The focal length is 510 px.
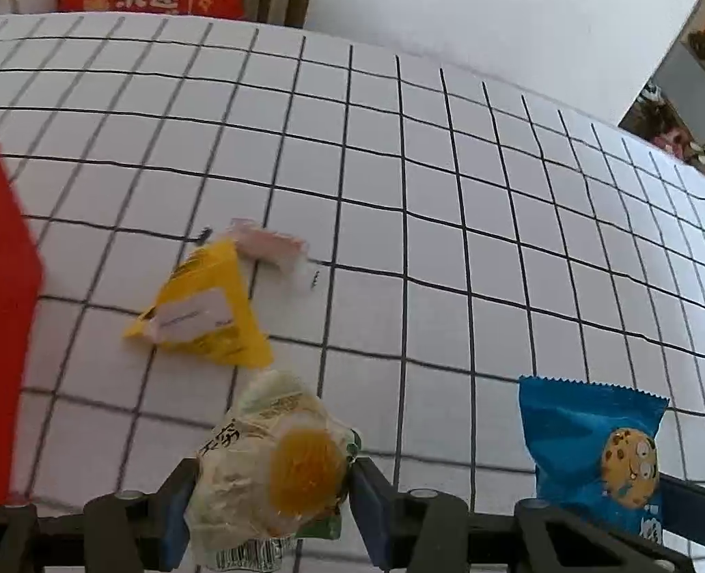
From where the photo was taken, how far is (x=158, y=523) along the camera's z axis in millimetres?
85

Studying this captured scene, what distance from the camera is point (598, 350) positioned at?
0.276m

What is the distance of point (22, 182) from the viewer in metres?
0.243

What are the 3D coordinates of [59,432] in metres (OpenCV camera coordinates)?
(-0.120, 0.059, 0.180)

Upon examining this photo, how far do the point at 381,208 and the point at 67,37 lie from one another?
0.286 metres

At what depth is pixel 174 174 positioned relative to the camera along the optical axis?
0.881 feet

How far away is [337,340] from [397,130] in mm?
167

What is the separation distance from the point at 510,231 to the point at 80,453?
0.266 meters

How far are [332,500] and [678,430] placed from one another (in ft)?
0.822

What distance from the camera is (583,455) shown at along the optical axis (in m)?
0.144

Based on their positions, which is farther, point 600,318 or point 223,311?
point 600,318

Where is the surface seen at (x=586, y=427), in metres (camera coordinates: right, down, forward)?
(0.077, 0.043, 0.148)

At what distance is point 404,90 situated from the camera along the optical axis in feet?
1.196

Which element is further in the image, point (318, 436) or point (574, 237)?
point (574, 237)

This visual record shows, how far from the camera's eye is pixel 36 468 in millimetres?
168

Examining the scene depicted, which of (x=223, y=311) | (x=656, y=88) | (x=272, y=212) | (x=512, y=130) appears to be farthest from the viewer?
(x=656, y=88)

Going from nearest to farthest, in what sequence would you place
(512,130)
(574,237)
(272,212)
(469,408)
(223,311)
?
1. (223,311)
2. (469,408)
3. (272,212)
4. (574,237)
5. (512,130)

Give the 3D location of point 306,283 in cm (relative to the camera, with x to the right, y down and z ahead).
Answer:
(-2.2, -0.2, 24.9)

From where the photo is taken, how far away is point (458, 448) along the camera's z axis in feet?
0.727

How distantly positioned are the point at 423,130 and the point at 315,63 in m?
0.096

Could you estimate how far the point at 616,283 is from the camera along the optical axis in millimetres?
313

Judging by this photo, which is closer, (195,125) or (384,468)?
(384,468)

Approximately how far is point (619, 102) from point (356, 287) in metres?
1.167
